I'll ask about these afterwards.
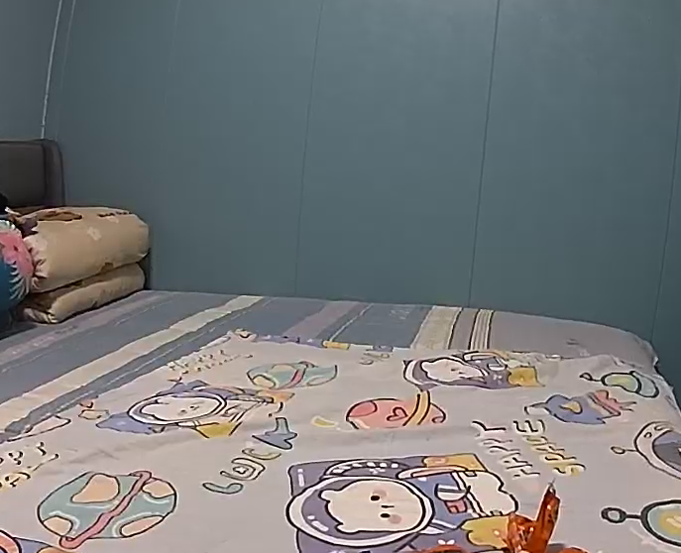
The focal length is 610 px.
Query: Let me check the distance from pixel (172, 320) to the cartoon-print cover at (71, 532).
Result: 1150 mm.
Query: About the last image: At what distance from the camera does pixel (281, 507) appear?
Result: 667 mm.
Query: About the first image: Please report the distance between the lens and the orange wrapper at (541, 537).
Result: 514 mm.
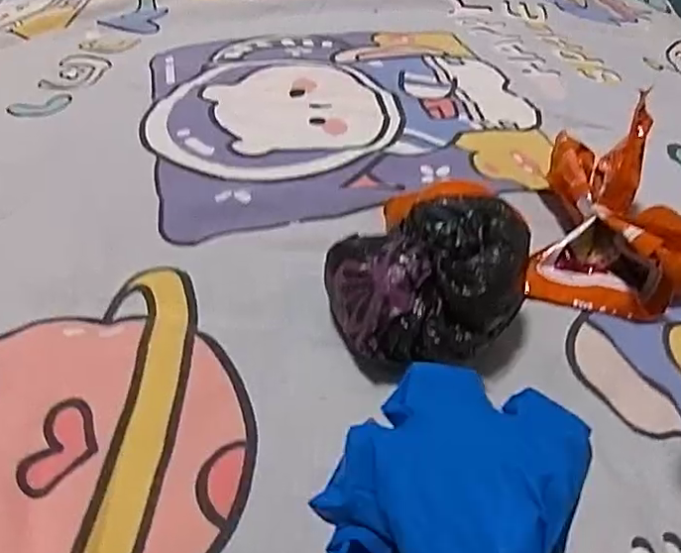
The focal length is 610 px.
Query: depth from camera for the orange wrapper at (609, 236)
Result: 287 mm.
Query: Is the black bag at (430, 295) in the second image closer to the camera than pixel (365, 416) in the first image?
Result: Yes.
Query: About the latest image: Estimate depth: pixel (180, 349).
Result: 240 mm.
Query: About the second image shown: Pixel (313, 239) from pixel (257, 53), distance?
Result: 235 mm.
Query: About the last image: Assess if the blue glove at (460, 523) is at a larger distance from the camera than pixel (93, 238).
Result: No.
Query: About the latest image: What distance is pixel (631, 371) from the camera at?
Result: 245 mm.
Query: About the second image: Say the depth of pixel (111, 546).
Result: 175 mm.
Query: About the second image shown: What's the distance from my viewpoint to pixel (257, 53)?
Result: 457 mm.
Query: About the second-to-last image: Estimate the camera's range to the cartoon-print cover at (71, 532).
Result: 592 mm.
